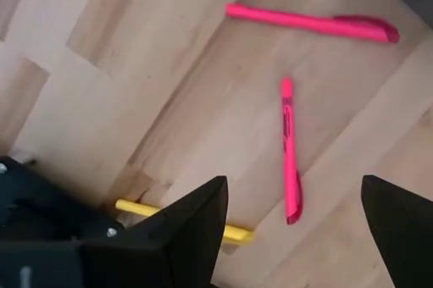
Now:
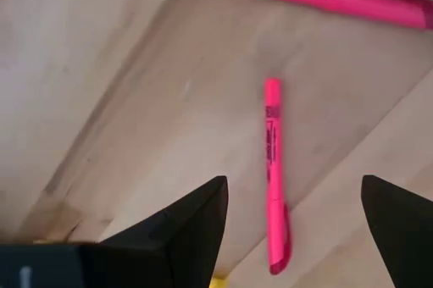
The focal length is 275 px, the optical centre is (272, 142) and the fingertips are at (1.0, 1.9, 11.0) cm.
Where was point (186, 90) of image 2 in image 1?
[228, 87]
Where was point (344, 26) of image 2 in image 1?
[334, 42]
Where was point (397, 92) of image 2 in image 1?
[374, 86]
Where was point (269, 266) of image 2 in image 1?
[286, 218]
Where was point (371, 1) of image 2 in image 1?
[350, 26]
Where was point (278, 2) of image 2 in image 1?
[289, 28]
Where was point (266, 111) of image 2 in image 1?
[282, 101]
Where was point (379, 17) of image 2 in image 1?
[356, 36]
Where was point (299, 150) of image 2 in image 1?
[306, 129]
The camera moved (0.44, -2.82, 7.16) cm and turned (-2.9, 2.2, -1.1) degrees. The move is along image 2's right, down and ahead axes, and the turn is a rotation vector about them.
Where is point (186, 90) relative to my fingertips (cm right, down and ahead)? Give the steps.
Same point in image 1: (228, 87)
Lens distortion: small
Without the rotation = (228, 87) rotated by (2.9, -2.2, 1.1) degrees = (218, 71)
Shift in x = 218 - 186 = 32 px
Pixels from centre = 218 - 272 = -54 px
Depth = (focal length × move right - pixels from centre × move ahead) / shift = (275 × 0.44 - (-54) × 7.16) / 32 = (121 - (-386.64)) / 32 = 507.64 / 32 = 15.9 cm
Right of the camera = (x - centre x) × depth / focal length = (186 - 272) × 15.9 / 275 = -5.0 cm
Down from the camera = (y - centre y) × depth / focal length = (90 - 142) × 15.9 / 275 = -3.0 cm
Offset = (right, down, depth) - fingertips = (-5.0, -3.0, 15.9) - (1.0, 1.9, 11.0) = (-6.0, -4.9, 4.9) cm
Between the fingers? no
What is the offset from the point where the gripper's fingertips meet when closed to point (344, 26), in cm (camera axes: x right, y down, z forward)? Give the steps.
Same point in image 1: (334, 42)
Lens distortion: small
Without the rotation = (334, 42) rotated by (2.9, -2.2, 1.1) degrees = (326, 28)
Shift in x = 326 - 344 = -18 px
Pixels from centre = 326 - 272 = 54 px
Depth = (focal length × move right - pixels from centre × move ahead) / shift = (275 × 0.44 - 54 × 7.16) / (-18) = (121 - 386.64) / (-18) = -265.64 / (-18) = 14.8 cm
Right of the camera = (x - centre x) × depth / focal length = (344 - 272) × 14.8 / 275 = 3.9 cm
Down from the camera = (y - centre y) × depth / focal length = (26 - 142) × 14.8 / 275 = -6.2 cm
Offset = (right, down, depth) - fingertips = (3.9, -6.2, 14.8) - (1.0, 1.9, 11.0) = (2.9, -8.1, 3.8) cm
Between the fingers? no
